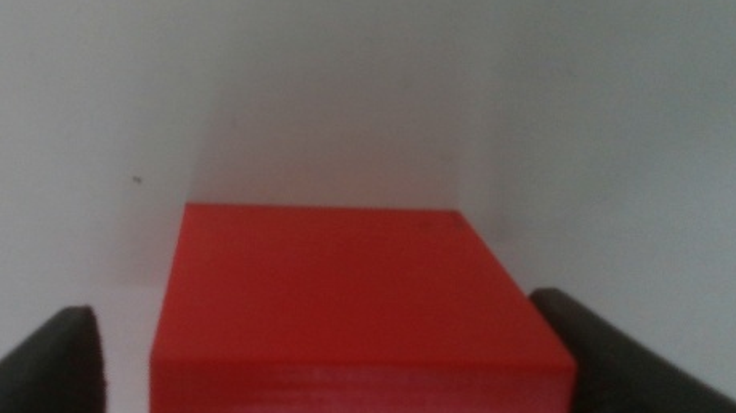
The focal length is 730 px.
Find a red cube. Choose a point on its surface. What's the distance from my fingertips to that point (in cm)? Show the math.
Where the fingertips would meet: at (318, 360), depth: about 11.9 cm
Red cube: at (356, 344), depth: about 9.8 cm
Forward = object depth - fingertip depth = 9.8 - 11.9 = -2.1 cm
Right of the fingertips: about 0.4 cm
Down from the fingertips: about -0.8 cm
Distance = sqrt(forward^2 + right^2 + down^2) = sqrt((-2.1)^2 + 0.4^2 + (-0.8)^2) = 2.3 cm
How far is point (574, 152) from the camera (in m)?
0.149
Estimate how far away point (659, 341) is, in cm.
15.7
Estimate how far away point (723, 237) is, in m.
0.152
